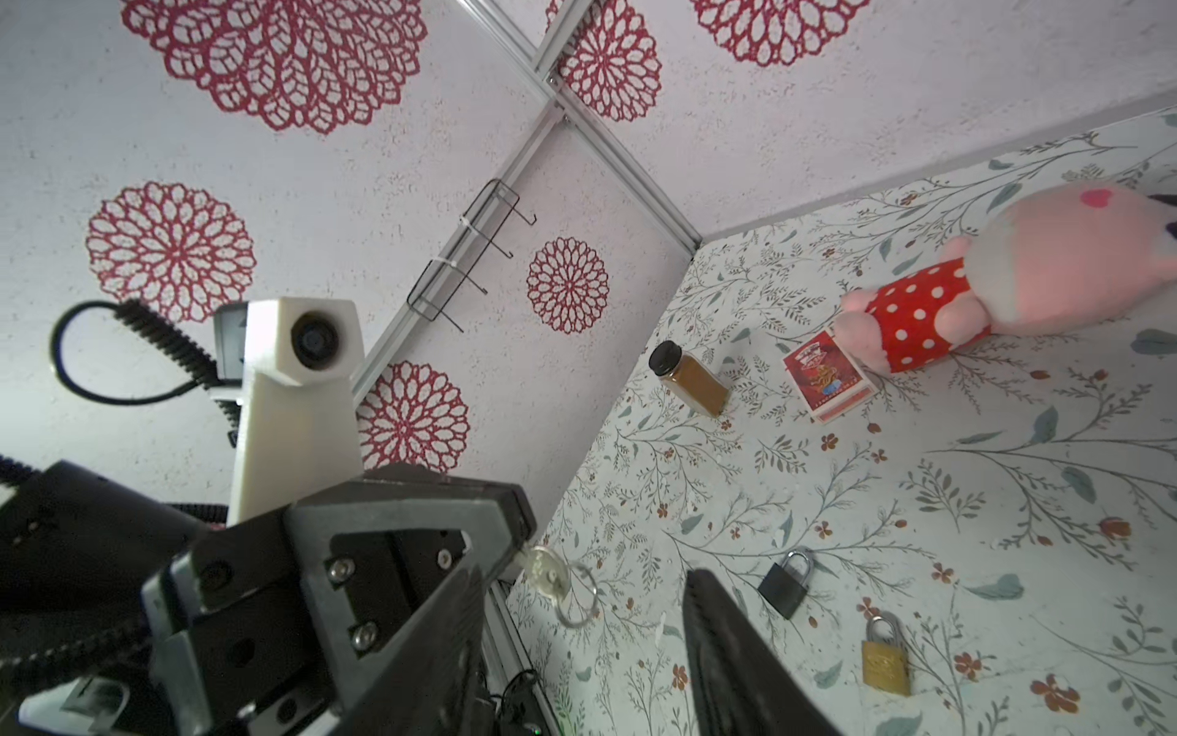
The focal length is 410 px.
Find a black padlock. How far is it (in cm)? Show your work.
Location: (786, 586)
Opposite edges: (771, 607), (808, 551)
Apparent size = √((808 - 771)² + (607 - 551)²) = 67 px
Actual size ≈ 5.4 cm
Distance = focal length × actual size / apparent size = 410 × 5.4 / 67 = 33.0 cm
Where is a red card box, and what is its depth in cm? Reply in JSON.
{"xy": [828, 380], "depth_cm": 41.0}
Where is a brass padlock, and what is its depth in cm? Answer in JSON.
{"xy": [884, 657], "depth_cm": 27.3}
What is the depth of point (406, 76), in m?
0.642
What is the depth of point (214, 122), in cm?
54.5
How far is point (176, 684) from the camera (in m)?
0.117
